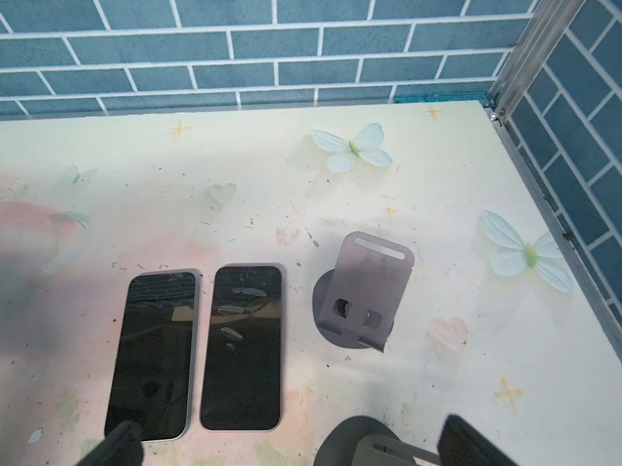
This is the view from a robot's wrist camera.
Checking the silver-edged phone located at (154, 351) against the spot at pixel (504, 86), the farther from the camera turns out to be the spot at pixel (504, 86).
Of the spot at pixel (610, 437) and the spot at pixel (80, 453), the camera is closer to the spot at pixel (80, 453).
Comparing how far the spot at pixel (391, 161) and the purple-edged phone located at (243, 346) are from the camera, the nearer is the purple-edged phone located at (243, 346).
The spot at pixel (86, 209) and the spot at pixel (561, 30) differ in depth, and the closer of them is the spot at pixel (86, 209).
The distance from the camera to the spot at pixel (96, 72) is 44 centimeters.
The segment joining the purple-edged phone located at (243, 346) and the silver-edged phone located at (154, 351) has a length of 9 centimeters.
